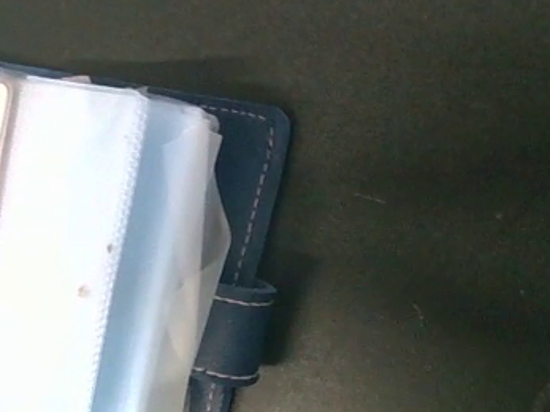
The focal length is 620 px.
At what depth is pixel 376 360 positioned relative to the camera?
0.445 feet

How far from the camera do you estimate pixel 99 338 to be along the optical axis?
13.8 centimetres

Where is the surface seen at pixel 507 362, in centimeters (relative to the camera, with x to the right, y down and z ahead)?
(4.6, 3.1, 12.4)

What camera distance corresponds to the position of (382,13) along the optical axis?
0.137 meters

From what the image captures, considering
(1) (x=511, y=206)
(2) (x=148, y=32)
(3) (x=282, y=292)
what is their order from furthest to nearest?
(2) (x=148, y=32) > (3) (x=282, y=292) > (1) (x=511, y=206)

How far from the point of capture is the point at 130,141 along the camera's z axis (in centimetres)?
13.5

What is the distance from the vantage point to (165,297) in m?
0.134

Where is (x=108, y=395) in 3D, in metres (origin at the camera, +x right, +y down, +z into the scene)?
(-0.038, 0.043, 0.140)

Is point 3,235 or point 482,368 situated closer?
point 482,368

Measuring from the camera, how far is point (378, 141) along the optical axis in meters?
0.137

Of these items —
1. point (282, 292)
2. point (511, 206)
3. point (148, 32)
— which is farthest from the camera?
point (148, 32)

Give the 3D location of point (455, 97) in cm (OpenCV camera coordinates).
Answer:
(3.7, -2.3, 13.0)

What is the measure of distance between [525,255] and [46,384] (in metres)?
0.113

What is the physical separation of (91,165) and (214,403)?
6.3cm

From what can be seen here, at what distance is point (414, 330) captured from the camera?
0.434 ft

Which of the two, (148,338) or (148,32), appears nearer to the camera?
(148,338)

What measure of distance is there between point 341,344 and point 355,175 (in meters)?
0.038

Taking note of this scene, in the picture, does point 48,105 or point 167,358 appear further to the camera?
point 48,105

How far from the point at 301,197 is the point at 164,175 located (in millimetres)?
32

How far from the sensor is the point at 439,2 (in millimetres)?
132

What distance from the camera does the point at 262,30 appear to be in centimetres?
15.0

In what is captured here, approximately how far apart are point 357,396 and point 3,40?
0.150 meters
